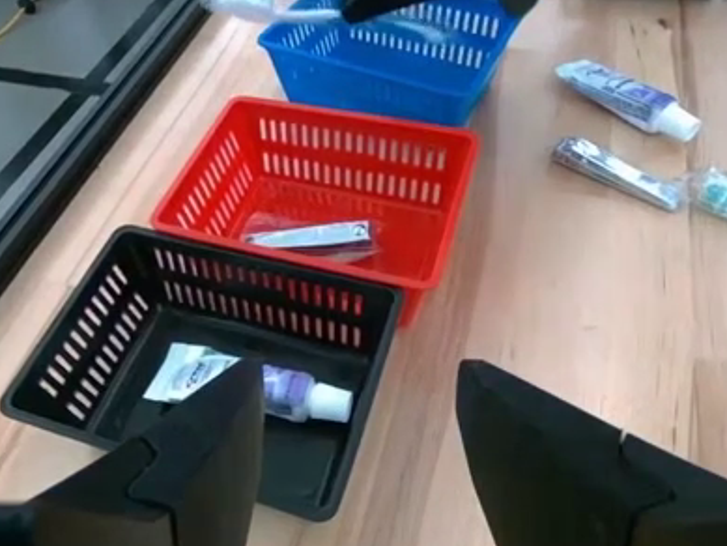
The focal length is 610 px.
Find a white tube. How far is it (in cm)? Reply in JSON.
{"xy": [638, 103], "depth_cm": 39.4}
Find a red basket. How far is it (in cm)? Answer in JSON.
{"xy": [307, 165], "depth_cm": 38.4}
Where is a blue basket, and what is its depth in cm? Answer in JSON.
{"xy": [406, 62], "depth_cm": 46.8}
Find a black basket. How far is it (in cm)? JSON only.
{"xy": [169, 290], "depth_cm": 33.6}
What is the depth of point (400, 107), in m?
0.385
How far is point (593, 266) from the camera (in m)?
0.342
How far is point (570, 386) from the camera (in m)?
0.300
